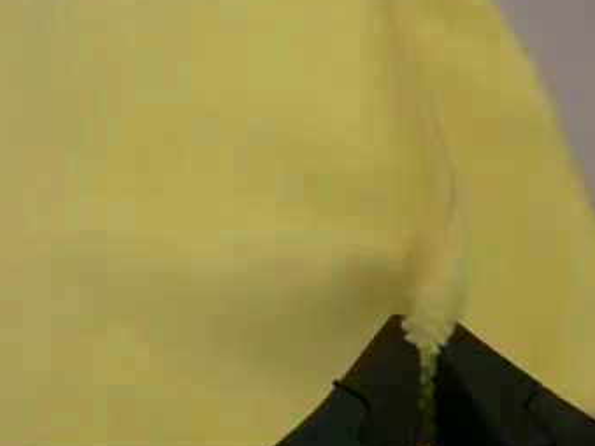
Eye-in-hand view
How far apart, point to point, are the point at <376, 278> and the point at <422, 25>? (Unit: millimeters) Leave out the unit. 110
distance camera the point at <376, 278>
(Unit: millimeters) Leave out the unit. 186
Find the distance between the point at <555, 327> and the camera. (Unit: millimeters) Leave out the unit. 183
Camera distance of the point at <536, 394>? (Unit: millimeters) Leave out the unit. 68
which one is more distant the point at <383, 50> or the point at <213, 378> point at <383, 50>
What's the distance to the point at <422, 25> from the camera position? (Unit: millimeters) Leave out the unit. 229
Can you tell how far the point at <553, 148> is from the camera? (Unit: millimeters) Leave out the unit. 210
Length of the straight line joining the point at <553, 148> and the point at <383, 50>? (Unit: millimeters) Leave out the unit. 76
